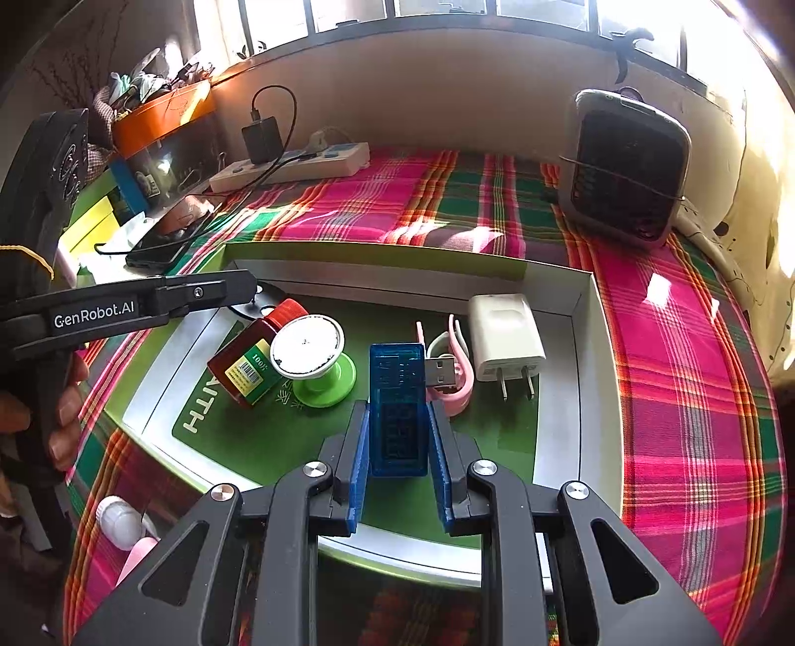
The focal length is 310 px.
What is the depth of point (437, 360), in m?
0.133
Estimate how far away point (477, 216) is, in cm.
25.1
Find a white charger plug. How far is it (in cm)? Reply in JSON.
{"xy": [506, 342], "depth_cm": 13.3}
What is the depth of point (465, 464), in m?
0.082
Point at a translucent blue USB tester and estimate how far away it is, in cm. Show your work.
Location: (398, 411)
Opposite edges: (399, 343), (399, 476)
Size in the image = 476 - 343 = 133 px
Physical size ≈ 5.5 cm
Distance = focal length · physical size / size in the image = 310 · 5.5 / 133 = 12.8 cm
